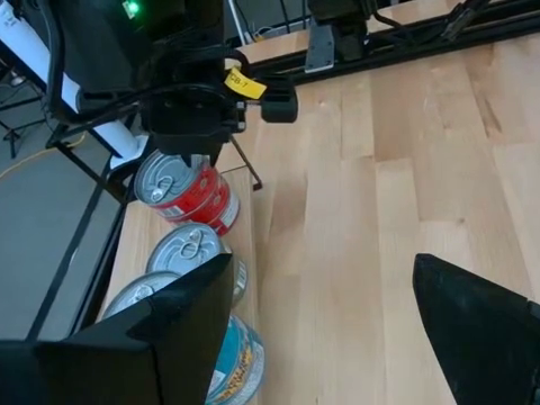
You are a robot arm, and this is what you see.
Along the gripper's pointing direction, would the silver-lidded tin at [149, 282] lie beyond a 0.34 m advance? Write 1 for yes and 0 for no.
0
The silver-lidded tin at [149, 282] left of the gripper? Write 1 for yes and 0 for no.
1
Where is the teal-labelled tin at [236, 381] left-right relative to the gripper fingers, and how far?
left by 0.058 m
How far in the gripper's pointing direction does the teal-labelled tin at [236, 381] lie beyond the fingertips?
roughly 0.138 m
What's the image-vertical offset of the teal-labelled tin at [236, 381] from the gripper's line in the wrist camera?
down by 0.187 m
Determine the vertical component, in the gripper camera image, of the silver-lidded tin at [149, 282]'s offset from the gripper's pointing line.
down by 0.096 m
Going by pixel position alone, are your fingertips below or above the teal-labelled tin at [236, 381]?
above
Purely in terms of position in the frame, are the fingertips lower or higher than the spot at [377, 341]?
higher
